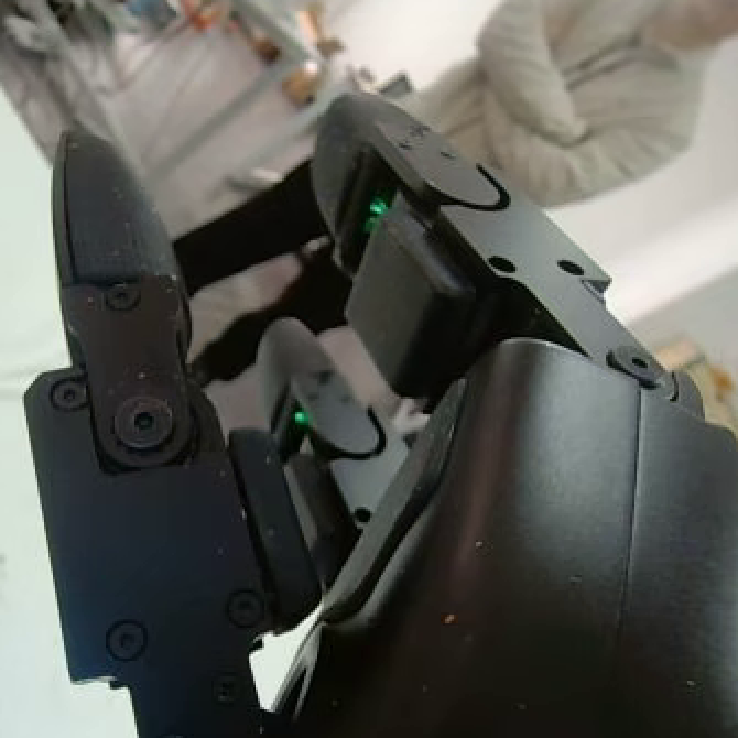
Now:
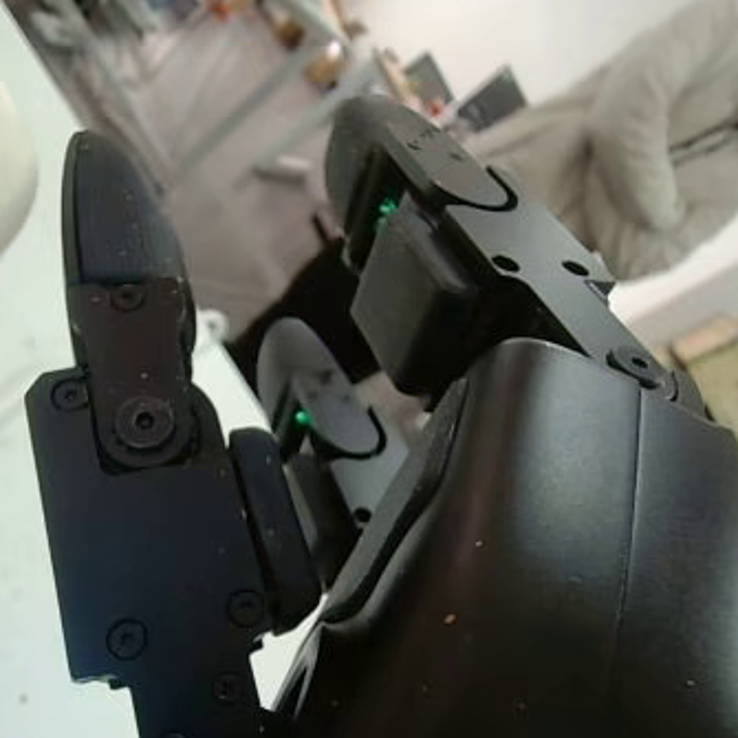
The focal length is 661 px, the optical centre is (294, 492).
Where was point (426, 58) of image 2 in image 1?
[401, 78]
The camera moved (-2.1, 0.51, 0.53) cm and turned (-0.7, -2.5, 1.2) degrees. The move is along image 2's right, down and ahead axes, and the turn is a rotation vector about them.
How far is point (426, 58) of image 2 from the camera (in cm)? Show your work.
Match in image 1: (401, 78)
Lens distortion: small
With the camera's turn undone = (401, 78) rotated by (0.7, 2.5, -1.2) degrees = (423, 61)
Parallax in x = 423 - 426 = -3 px, too small to triangulate
Estimated depth ≈ 301.3 cm
